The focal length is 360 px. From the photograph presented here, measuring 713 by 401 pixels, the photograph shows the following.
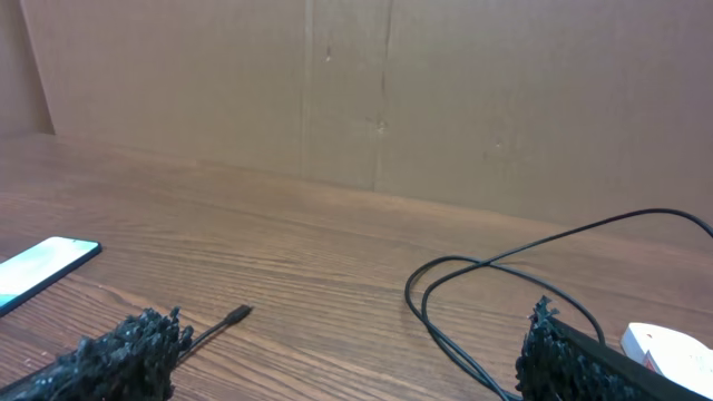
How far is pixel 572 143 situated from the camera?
0.539m

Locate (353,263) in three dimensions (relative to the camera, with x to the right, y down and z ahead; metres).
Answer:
(0.001, 0.081, 0.454)

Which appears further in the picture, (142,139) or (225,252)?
(142,139)

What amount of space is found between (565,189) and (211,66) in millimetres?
664

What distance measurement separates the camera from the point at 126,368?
74 mm

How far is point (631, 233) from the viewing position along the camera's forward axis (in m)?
0.553

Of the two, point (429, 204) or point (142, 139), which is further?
point (142, 139)

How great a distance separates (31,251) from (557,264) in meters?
0.655

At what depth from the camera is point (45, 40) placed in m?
0.804

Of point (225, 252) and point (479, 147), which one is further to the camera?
point (479, 147)

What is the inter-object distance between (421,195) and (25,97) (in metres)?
0.990

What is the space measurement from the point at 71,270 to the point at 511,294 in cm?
50.6

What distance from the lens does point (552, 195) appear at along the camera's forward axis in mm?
573

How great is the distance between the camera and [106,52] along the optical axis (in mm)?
761

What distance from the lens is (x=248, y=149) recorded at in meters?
0.727

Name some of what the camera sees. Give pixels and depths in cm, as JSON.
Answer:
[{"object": "brown cardboard wall", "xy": [379, 90], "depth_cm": 60.6}]

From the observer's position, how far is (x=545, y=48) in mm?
510

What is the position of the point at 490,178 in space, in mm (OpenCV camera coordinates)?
(226, -33, 595)
